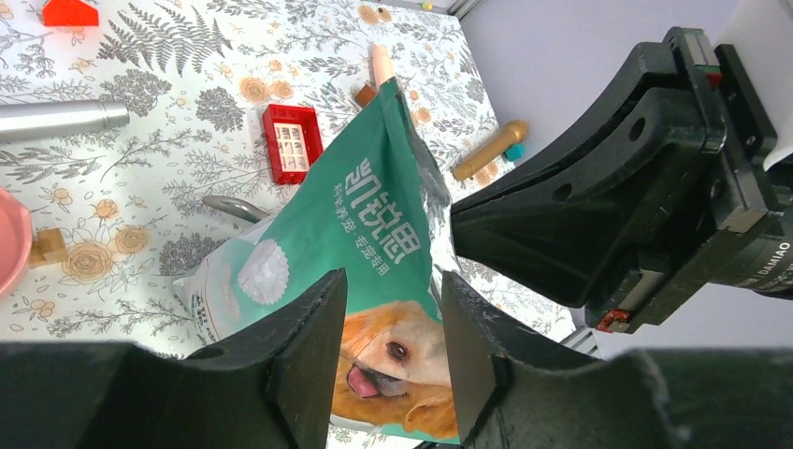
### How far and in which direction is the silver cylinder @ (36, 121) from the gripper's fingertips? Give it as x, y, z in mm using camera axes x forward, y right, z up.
(223, -336, 119)

